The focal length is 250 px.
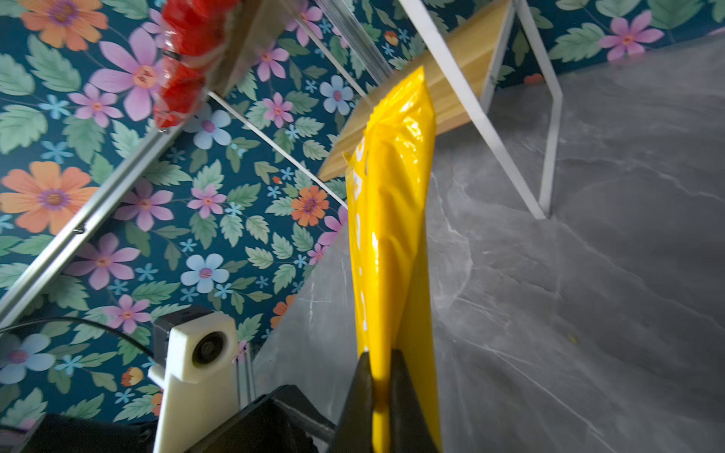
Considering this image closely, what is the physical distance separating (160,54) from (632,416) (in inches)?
30.81

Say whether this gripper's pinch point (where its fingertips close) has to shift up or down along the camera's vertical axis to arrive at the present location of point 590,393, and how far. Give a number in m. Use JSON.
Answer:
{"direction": "down", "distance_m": 0.075}

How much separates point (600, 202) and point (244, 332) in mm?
739

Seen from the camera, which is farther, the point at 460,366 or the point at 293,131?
the point at 293,131

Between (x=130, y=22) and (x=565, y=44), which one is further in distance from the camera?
(x=130, y=22)

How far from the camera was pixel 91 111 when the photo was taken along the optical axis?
0.45 m

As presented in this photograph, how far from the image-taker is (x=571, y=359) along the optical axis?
0.693ft

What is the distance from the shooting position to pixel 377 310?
0.08 meters

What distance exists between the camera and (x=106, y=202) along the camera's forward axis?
1.476 feet

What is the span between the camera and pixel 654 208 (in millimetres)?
228

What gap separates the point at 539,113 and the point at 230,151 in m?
0.60

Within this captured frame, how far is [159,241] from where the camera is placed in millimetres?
525

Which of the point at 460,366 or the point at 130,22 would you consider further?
the point at 130,22

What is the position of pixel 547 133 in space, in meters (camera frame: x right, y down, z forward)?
(0.234, -0.111, 0.355)

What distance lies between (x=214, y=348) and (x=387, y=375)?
0.15 meters

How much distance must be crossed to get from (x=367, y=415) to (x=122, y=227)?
0.66 m

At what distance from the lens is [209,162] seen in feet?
1.79

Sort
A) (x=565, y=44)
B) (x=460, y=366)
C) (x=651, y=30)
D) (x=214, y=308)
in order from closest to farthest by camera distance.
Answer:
1. (x=460, y=366)
2. (x=651, y=30)
3. (x=565, y=44)
4. (x=214, y=308)

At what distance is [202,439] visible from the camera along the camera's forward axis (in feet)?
0.55

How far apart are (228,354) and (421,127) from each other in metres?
0.19

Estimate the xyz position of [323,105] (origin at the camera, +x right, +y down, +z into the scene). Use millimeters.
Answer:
(-143, -271, 649)

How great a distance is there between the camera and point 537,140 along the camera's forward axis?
1.183ft

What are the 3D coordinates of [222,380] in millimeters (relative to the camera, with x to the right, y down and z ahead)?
(-110, 106, 177)

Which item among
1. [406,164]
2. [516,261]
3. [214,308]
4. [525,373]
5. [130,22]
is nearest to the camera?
[406,164]

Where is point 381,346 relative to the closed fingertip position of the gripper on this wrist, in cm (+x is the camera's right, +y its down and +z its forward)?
(0.2, -1.5, -1.8)

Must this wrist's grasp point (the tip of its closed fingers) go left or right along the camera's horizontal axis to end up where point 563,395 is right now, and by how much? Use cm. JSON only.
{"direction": "right", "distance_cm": 14.8}

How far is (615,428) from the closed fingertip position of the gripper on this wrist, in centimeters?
20.4
